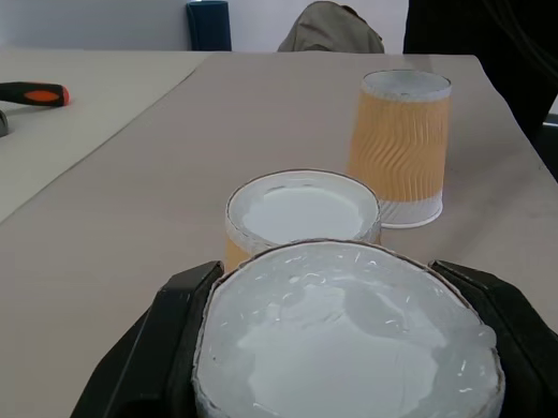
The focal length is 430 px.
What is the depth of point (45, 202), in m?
0.313
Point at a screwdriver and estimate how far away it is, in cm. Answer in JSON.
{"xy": [26, 92], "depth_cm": 45.6}
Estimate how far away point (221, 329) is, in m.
0.070
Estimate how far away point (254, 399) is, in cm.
6.0
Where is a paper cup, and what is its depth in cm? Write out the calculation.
Pixel: (398, 153)
Edge pixels: (391, 227), (404, 70)
Size in the image = sqrt((404 - 391)^2 + (227 - 70)^2) = 158 px
Actual size: about 9.7 cm
Distance from the camera = focal length * actual size / size in the image = 430 * 9.7 / 158 = 26.4 cm
